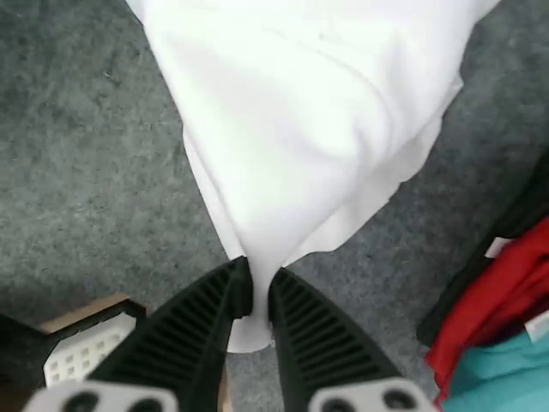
<question>Find the distance between the spot at pixel (413, 299) and the camera.
[a] 25.2 cm
[b] 48.6 cm</question>
<answer>a</answer>
<question>Find the distance between the spot at pixel (73, 160) and the camera.
[a] 40.0 cm
[b] 76.6 cm
[c] 20.9 cm
[d] 146.6 cm</question>
<answer>c</answer>
<question>Find the distance between the spot at pixel (156, 285) and the camera.
[a] 23.7 cm
[b] 64.2 cm
[c] 39.0 cm
[d] 105.6 cm</question>
<answer>a</answer>
<question>Find the distance between the spot at pixel (516, 88) and the camera.
[a] 41.0 cm
[b] 20.9 cm</question>
<answer>b</answer>
<question>Find the distance between the spot at pixel (63, 80) and the camera.
[a] 19.5 cm
[b] 11.6 cm</question>
<answer>a</answer>
